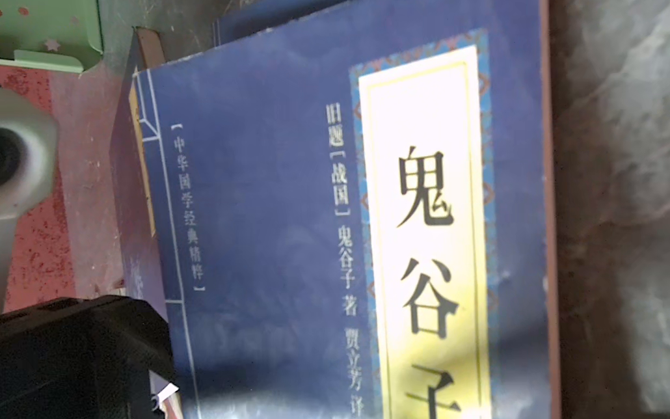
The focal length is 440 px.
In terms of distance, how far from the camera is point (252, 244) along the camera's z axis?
0.132m

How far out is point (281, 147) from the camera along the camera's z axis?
12.0cm

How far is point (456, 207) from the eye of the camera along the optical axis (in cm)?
8.3

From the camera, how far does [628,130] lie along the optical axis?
7.1 cm

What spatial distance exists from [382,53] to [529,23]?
3.3cm

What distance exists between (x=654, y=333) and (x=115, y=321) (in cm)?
18.5

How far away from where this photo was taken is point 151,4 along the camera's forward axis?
30.0 cm

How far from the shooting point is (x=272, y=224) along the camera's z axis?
0.125m

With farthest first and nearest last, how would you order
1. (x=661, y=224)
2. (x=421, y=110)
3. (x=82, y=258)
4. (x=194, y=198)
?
1. (x=82, y=258)
2. (x=194, y=198)
3. (x=421, y=110)
4. (x=661, y=224)

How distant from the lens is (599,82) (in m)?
0.075

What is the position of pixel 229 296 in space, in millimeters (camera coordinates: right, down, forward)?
(-30, 25, 143)

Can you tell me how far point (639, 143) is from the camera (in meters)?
0.070

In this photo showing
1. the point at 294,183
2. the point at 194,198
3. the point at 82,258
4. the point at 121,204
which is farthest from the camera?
the point at 82,258

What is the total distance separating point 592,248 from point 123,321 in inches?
6.86

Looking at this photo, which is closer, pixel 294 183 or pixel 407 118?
pixel 407 118

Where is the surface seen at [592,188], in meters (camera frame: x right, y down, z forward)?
(0.050, -0.004, 0.078)

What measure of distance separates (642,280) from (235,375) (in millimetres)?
119

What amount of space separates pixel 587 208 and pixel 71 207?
2.158 feet

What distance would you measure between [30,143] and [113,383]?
0.287 feet

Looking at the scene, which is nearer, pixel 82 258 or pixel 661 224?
pixel 661 224

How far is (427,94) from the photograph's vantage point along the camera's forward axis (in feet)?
0.283

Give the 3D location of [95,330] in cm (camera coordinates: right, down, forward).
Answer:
(-8.8, 4.4, 19.2)

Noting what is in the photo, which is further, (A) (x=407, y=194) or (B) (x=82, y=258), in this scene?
(B) (x=82, y=258)
